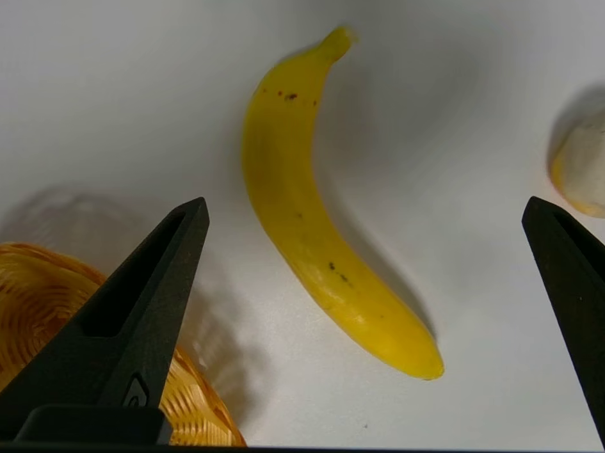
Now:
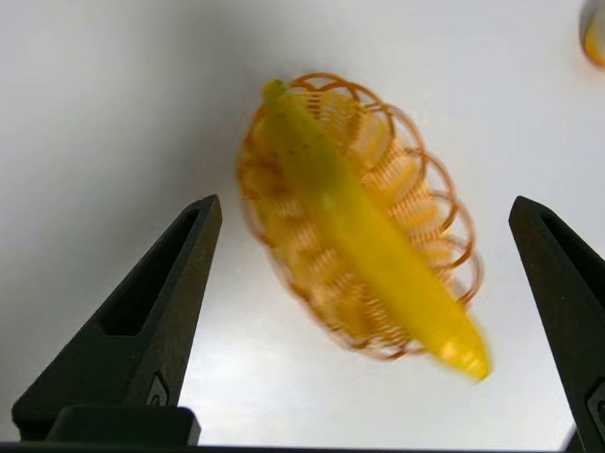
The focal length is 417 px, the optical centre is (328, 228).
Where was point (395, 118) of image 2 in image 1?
hidden
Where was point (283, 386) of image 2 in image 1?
out of view
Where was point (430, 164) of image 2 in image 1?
hidden
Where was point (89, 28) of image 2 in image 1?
out of view
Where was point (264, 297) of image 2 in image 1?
hidden
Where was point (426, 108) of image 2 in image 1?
hidden
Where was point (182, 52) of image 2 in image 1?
out of view
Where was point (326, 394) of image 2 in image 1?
out of view
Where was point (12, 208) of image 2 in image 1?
out of view
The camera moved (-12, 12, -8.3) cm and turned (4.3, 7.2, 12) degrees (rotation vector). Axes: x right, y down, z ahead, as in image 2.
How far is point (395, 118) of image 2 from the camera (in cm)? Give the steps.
Match in image 1: hidden, so can't triangulate
Depth by eye ≈ 31.6 cm
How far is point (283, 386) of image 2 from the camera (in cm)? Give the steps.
Match in image 1: out of view, so can't triangulate
Depth by eye ≈ 28.8 cm
